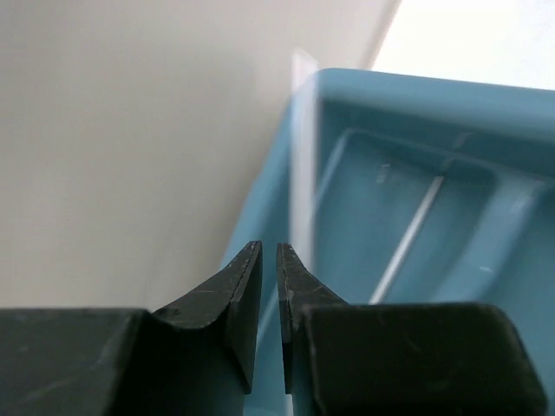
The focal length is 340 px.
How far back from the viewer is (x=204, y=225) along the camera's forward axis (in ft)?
0.834

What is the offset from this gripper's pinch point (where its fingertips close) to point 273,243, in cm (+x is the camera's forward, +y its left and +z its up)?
(8.3, -0.1, -0.5)

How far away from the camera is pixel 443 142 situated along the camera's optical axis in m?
0.178

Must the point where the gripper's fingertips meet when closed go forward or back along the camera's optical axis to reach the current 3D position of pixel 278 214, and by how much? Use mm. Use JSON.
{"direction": "forward", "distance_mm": 77}

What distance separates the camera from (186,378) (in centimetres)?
5.3

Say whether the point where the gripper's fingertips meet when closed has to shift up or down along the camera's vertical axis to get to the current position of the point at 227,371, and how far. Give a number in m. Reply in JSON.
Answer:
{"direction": "down", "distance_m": 0.017}

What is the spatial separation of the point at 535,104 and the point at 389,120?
70mm

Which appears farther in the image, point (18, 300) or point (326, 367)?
point (18, 300)

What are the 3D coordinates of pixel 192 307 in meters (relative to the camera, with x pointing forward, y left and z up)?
(0.078, 0.020, -0.022)

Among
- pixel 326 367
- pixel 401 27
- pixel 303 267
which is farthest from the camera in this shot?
pixel 401 27

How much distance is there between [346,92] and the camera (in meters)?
0.193

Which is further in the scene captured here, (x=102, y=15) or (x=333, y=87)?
(x=333, y=87)

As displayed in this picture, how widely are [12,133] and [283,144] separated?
141mm

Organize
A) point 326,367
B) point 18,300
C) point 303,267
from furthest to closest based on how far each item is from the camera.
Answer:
1. point 18,300
2. point 303,267
3. point 326,367

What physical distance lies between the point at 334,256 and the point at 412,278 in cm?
5.8

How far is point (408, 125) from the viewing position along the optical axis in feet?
0.597

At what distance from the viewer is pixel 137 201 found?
21.3cm

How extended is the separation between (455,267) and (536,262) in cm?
3.5

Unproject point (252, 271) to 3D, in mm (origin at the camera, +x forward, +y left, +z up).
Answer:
(114, 9, -20)

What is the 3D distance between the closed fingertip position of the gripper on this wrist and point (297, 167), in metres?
0.084

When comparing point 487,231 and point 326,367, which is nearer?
point 326,367

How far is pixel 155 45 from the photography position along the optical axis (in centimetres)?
18.3

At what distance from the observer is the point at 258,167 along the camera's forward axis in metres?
0.264

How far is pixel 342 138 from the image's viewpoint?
22.7 centimetres

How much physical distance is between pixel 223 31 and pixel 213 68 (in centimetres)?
2.2

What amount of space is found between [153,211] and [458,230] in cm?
19.1

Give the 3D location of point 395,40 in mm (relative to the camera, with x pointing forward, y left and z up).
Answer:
(286, -98, 147)
